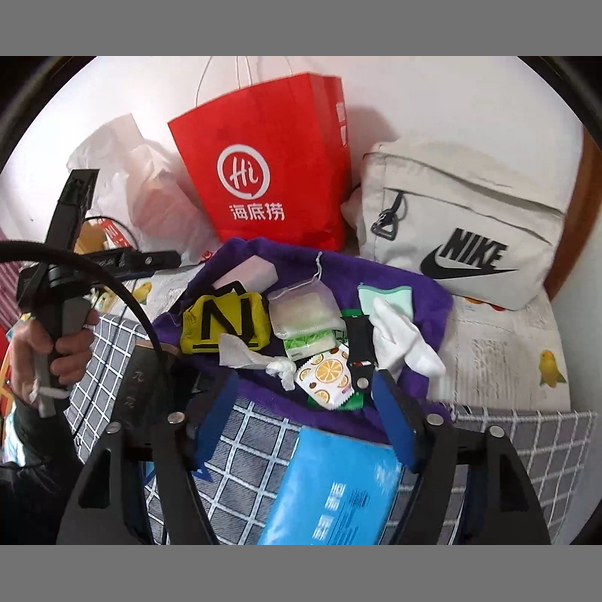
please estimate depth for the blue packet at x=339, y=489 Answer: 5.1 inches.
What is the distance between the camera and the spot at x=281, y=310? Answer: 10.5 inches.
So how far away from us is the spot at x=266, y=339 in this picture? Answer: 10.2 inches.
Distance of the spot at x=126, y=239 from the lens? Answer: 12.0 inches.
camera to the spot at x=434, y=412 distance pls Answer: 7.1 inches.
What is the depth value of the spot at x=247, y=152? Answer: 9.1 inches.
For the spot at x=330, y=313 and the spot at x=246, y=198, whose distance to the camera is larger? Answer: The spot at x=246, y=198.
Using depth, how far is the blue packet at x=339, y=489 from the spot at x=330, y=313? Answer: 6.8 inches.
